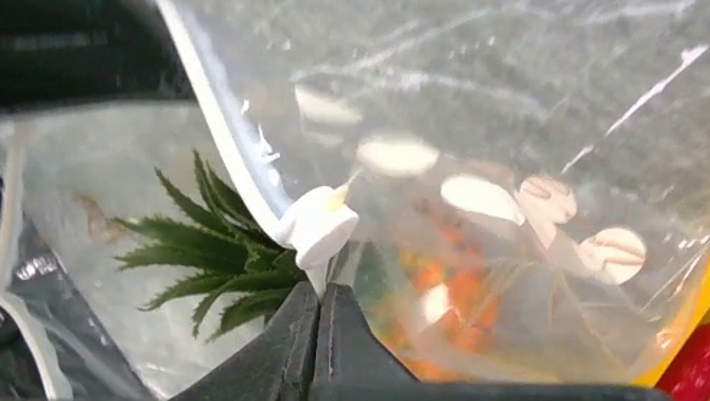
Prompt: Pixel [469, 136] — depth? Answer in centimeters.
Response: 41.9

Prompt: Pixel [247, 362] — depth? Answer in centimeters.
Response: 9.3

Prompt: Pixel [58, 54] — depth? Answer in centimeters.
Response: 18.6

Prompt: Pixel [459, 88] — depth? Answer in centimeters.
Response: 43.1

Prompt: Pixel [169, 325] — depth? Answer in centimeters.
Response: 38.8

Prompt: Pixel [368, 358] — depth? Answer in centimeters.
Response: 9.4

